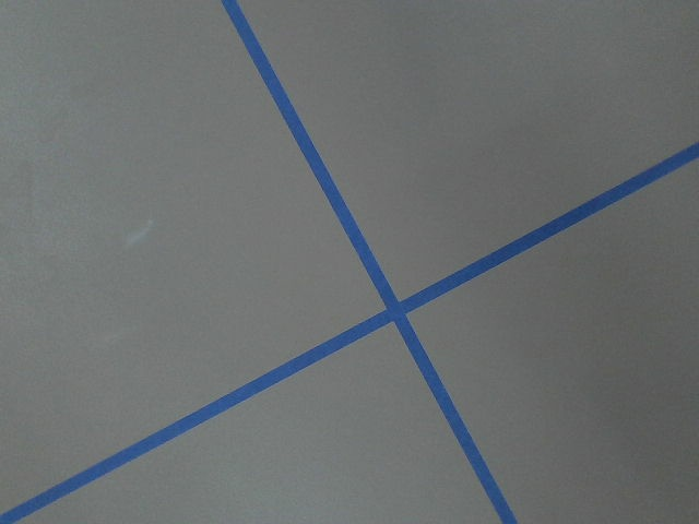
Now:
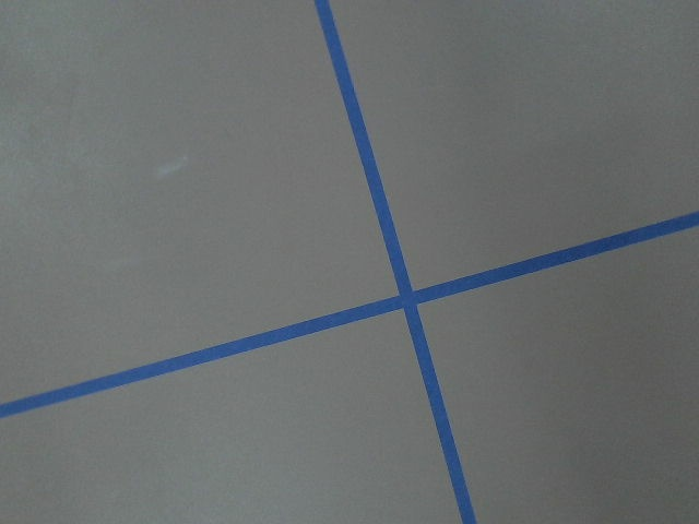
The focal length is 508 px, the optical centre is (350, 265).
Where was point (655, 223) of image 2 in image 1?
[620, 184]
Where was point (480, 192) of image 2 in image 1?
[442, 192]
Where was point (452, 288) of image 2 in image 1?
[437, 291]
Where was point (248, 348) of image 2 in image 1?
[252, 392]
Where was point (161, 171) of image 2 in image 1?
[130, 240]
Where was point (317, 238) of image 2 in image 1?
[295, 271]
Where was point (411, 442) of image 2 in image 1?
[430, 449]
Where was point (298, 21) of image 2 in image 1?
[230, 65]
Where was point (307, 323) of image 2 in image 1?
[304, 355]
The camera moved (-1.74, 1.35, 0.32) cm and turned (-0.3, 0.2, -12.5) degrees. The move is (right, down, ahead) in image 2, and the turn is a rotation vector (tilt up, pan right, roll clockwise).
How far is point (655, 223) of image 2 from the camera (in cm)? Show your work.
In image 1: (620, 184)
Lens distortion: small
Corrected for the turn = (620, 184) rotated by (0.3, -0.2, 12.5) degrees = (629, 242)
Disparity in x = 629 - 655 = -26 px
Pixels from centre = 629 - 350 = 279 px
Depth = (focal length * move right - pixels from centre * move ahead) / disparity = (508 * (-1.74) - 279 * 0.32) / (-26) = (-883.92 - 89.28) / (-26) = -973.2 / (-26) = 37.4 cm
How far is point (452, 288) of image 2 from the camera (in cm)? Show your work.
In image 1: (437, 291)
Lens distortion: small
Corrected for the turn = (437, 291) rotated by (0.3, -0.2, 12.5) degrees = (428, 306)
Disparity in x = 428 - 452 = -24 px
Pixels from centre = 428 - 350 = 78 px
Depth = (focal length * move right - pixels from centre * move ahead) / disparity = (508 * (-1.74) - 78 * 0.32) / (-24) = (-883.92 - 24.96) / (-24) = -908.88 / (-24) = 37.9 cm
